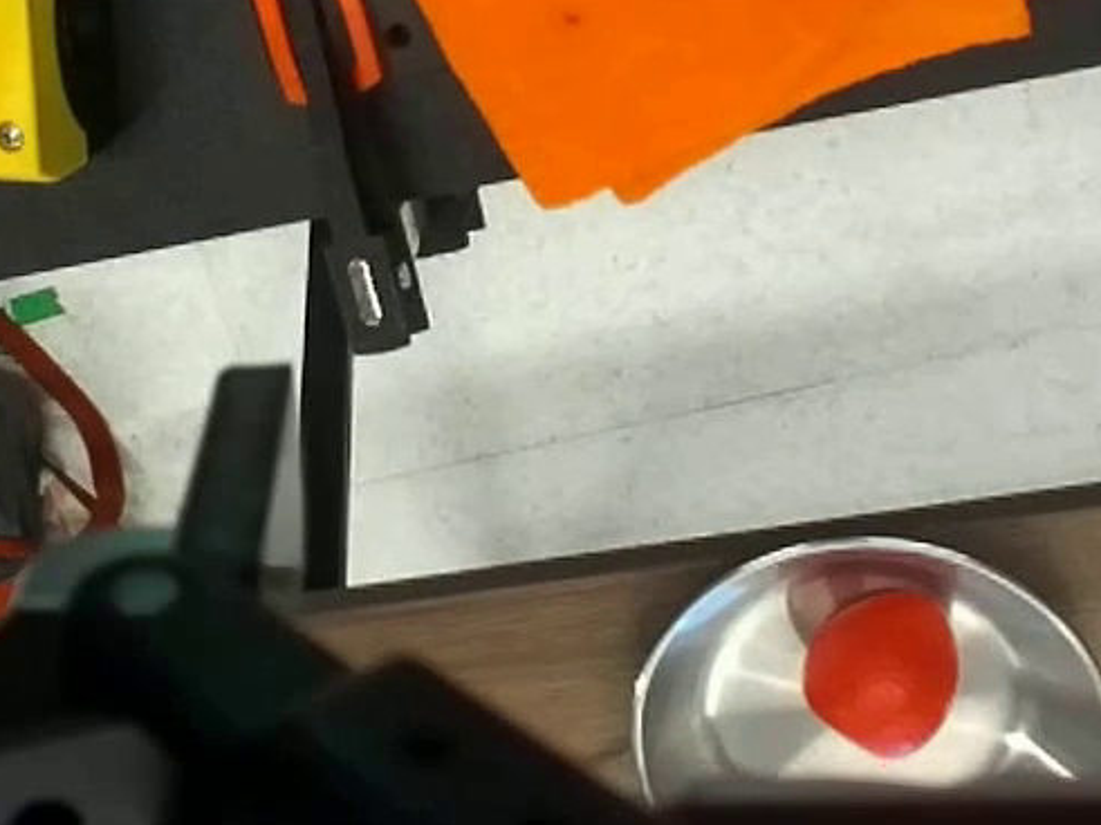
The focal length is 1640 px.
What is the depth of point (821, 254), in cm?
114.9
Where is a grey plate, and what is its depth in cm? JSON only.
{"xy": [729, 734], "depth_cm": 54.1}
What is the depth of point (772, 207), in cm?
114.6
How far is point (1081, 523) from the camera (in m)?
0.504
